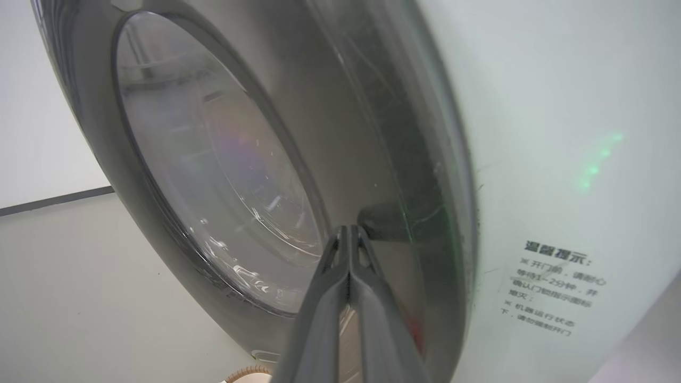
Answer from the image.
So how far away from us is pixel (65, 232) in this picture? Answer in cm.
Around 110.8 centimetres
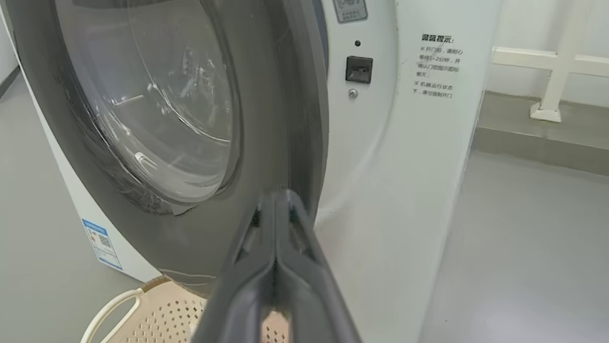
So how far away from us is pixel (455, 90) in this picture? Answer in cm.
Around 29.4 centimetres
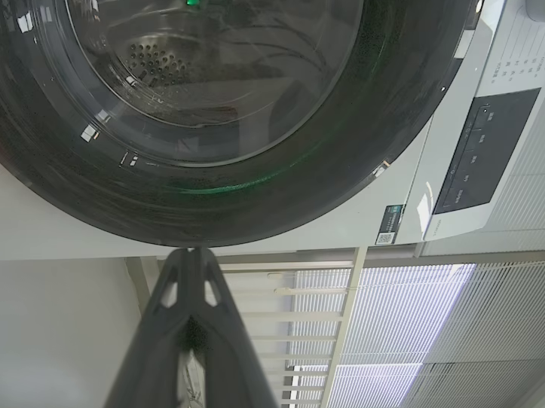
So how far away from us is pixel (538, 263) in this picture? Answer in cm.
Around 190.9 centimetres
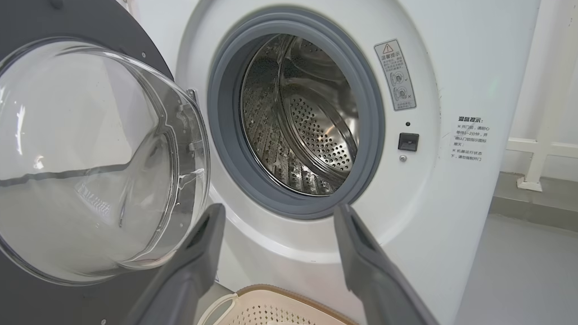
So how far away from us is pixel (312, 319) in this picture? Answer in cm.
Around 51.4 centimetres
